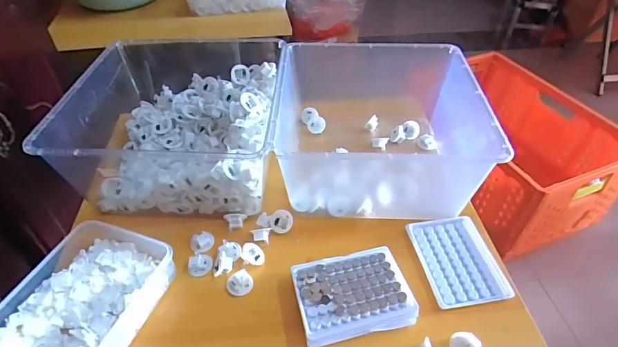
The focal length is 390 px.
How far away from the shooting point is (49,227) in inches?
29.35

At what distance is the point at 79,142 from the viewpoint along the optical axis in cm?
56.0

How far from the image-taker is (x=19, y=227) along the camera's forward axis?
0.685 m

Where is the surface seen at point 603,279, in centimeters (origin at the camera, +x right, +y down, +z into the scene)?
(85.7, 30.8, 113.1)

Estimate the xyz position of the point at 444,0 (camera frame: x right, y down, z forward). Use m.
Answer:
(0.754, -0.966, 2.171)

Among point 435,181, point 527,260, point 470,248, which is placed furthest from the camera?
point 527,260

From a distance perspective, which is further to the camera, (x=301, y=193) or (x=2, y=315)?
(x=301, y=193)

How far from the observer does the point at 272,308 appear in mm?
479

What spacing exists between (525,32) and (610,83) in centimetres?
45.4

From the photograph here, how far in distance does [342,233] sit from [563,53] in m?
1.528

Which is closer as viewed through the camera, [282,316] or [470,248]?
[282,316]

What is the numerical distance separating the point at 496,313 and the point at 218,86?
0.521 meters

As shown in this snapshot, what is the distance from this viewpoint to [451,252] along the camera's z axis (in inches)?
20.75

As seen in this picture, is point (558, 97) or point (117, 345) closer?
point (117, 345)

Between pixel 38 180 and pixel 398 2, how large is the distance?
2.154 m

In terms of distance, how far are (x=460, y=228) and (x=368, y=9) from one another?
6.491ft

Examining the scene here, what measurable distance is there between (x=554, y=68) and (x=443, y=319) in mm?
1528

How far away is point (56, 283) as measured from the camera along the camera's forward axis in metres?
0.469

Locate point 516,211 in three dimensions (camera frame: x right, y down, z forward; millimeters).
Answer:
(512, 93, 962)

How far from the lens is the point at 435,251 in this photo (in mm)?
528

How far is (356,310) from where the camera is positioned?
445mm

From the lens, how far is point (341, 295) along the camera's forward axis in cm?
45.6

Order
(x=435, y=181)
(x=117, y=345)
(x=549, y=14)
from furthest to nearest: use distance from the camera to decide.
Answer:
(x=549, y=14), (x=435, y=181), (x=117, y=345)
